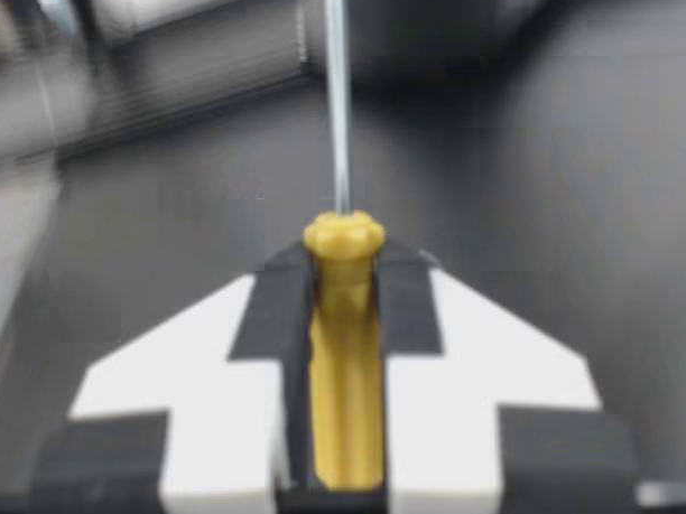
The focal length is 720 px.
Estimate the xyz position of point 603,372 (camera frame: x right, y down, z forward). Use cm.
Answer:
(11.7, 5.2, 32.2)

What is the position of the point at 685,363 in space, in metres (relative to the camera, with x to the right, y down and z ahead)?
(0.150, 0.047, 0.314)

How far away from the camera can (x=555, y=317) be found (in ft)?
1.143

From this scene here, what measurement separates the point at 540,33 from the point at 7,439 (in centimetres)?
44.8

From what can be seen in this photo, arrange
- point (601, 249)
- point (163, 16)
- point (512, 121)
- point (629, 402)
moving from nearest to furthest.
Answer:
1. point (629, 402)
2. point (601, 249)
3. point (512, 121)
4. point (163, 16)

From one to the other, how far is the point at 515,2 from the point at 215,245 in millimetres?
280

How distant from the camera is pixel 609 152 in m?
0.422

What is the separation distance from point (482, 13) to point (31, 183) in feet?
1.285

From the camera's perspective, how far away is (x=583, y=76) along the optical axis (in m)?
0.482

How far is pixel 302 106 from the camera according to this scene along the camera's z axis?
56.0 centimetres

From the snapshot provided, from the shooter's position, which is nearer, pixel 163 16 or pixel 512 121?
pixel 512 121

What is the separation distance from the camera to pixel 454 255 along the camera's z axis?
0.398m

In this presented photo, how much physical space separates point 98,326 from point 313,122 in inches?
8.53

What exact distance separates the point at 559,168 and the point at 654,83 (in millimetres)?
96

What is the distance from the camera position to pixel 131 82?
2.245 feet

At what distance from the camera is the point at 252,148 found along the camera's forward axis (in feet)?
1.773

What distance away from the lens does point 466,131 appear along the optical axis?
1.555 ft

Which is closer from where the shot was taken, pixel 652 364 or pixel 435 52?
pixel 652 364

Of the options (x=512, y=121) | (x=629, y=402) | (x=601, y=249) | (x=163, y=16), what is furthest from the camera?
(x=163, y=16)

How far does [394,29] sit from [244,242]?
0.191m

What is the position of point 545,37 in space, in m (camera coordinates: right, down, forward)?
(0.149, -0.162, 0.529)

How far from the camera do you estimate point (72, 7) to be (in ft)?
2.259

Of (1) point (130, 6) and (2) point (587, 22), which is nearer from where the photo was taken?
(2) point (587, 22)
